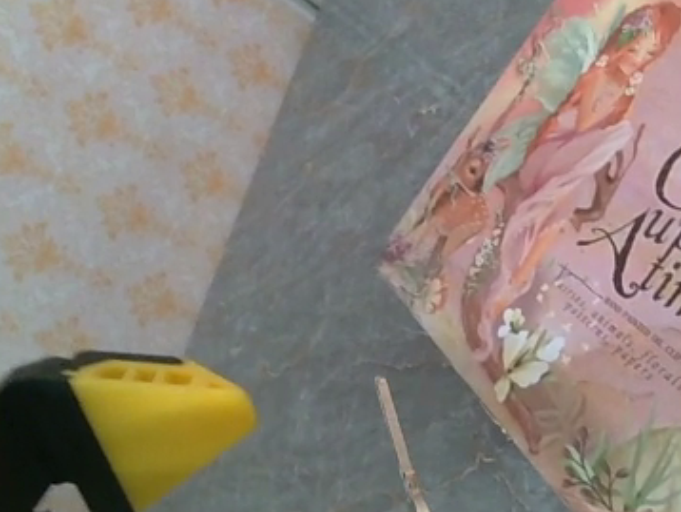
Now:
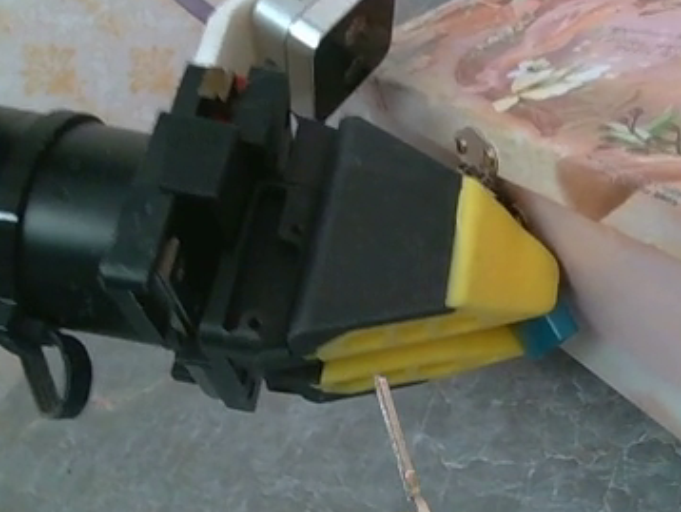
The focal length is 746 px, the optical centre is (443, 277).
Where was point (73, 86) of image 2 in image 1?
[56, 254]
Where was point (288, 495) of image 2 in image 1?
out of view
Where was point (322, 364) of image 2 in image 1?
out of view
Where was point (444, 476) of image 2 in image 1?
out of view
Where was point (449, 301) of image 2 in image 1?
out of view
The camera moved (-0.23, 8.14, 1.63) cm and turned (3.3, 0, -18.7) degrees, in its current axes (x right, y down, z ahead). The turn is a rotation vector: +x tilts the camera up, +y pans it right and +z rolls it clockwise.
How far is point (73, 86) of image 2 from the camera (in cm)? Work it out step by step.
Same point in image 1: (56, 254)
Lens distortion: small
With the camera's turn undone = (56, 254) rotated by (-3.3, 0, 18.7) degrees = (79, 174)
Shift in y = 174 - 86 = 88 px
Pixels from centre = 174 - 277 = -103 px
Depth = (focal length * move down - pixels from centre * move ahead) / shift = (746 * 8.14 - (-103) * 1.63) / 88 = (6072.44 - (-167.89)) / 88 = 6240.33 / 88 = 70.9 cm
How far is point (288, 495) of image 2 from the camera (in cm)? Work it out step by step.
Same point in image 1: out of view, so can't triangulate
Depth by eye ~ 34.7 cm
